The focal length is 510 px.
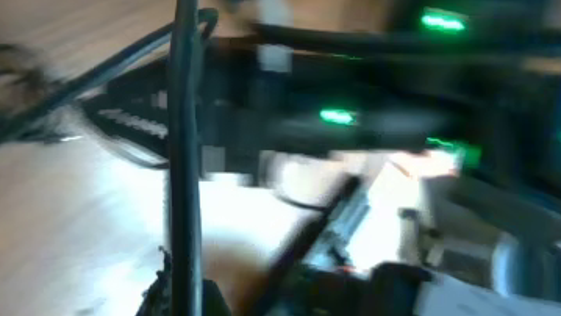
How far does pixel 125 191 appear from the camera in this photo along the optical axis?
0.420m

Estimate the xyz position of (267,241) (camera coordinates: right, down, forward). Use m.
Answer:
(-0.016, 0.093, 0.581)

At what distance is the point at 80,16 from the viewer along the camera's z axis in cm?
37.8

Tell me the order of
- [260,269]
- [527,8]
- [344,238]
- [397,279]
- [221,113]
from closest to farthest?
[527,8]
[221,113]
[397,279]
[260,269]
[344,238]

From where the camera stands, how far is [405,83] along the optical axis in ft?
0.843

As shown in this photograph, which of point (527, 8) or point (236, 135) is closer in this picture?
point (527, 8)

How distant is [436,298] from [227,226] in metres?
0.202

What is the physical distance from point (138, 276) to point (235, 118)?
0.789 feet

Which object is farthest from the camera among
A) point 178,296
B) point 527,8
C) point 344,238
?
point 344,238

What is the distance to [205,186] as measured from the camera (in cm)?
49.7

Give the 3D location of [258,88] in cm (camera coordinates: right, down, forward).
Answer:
(-1.1, -3.4, 25.1)

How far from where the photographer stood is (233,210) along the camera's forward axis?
0.533 metres

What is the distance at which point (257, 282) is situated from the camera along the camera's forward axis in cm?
56.6

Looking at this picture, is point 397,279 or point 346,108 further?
point 397,279

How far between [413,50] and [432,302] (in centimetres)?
31.3

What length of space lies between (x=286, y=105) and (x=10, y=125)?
0.208 metres

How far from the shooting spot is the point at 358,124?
27.0cm

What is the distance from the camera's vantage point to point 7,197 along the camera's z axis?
33.5 centimetres

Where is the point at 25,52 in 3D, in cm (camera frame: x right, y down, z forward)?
(-18.5, -7.7, 34.3)

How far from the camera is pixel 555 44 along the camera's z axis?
0.221 m

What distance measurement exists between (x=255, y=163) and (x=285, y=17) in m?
0.379

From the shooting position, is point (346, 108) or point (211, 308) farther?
point (346, 108)
